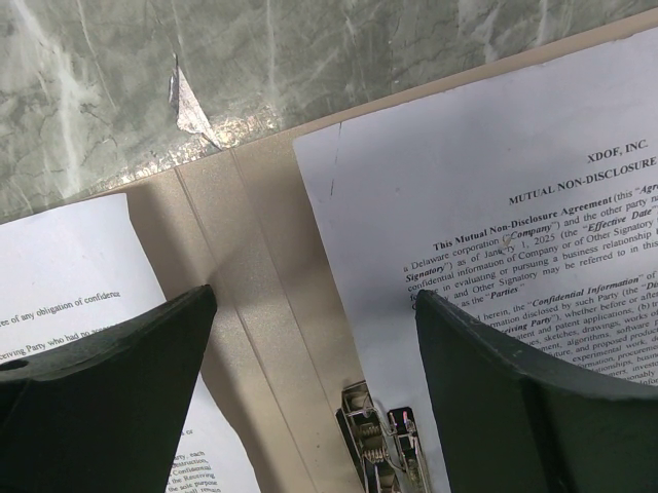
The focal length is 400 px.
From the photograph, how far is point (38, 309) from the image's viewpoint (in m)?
0.15

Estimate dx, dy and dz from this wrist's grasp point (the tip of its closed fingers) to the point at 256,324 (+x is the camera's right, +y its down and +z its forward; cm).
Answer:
(-2.2, 1.2, 0.8)

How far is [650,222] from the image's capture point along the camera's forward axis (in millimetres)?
145

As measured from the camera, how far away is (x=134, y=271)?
0.15 metres

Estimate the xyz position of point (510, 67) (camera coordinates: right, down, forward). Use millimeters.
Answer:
(59, -58, 128)

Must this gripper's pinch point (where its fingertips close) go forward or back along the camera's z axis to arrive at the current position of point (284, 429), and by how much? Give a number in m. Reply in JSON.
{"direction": "forward", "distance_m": 0.025}

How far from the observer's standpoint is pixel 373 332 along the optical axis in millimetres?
155

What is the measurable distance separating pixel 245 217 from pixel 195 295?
3.2 cm

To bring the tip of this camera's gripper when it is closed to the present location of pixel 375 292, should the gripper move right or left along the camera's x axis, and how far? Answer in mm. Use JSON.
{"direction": "right", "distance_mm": 24}

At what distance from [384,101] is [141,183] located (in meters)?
0.09

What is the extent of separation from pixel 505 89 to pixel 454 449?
0.359 ft

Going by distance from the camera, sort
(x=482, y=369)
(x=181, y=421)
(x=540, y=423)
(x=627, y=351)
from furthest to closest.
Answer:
(x=627, y=351) → (x=181, y=421) → (x=482, y=369) → (x=540, y=423)

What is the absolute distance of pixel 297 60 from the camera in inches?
5.00

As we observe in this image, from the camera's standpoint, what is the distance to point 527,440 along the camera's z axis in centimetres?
6.6

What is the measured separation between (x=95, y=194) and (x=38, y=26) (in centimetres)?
5.3

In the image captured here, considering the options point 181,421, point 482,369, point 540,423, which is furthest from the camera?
point 181,421

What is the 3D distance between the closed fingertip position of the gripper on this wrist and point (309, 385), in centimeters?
4.3

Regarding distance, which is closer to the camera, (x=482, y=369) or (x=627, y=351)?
(x=482, y=369)

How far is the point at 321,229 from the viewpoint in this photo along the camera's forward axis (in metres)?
0.14

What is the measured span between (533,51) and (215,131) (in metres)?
0.11

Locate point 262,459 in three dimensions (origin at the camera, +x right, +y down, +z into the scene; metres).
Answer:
(-0.029, 0.095, 0.179)

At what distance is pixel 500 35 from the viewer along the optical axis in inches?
4.94

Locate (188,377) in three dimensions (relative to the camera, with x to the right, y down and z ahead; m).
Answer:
(-0.044, 0.041, 0.128)

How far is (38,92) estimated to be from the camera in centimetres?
12.9

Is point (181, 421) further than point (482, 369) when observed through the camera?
Yes

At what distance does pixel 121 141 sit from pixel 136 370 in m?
0.08

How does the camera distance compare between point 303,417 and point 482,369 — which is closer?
point 482,369
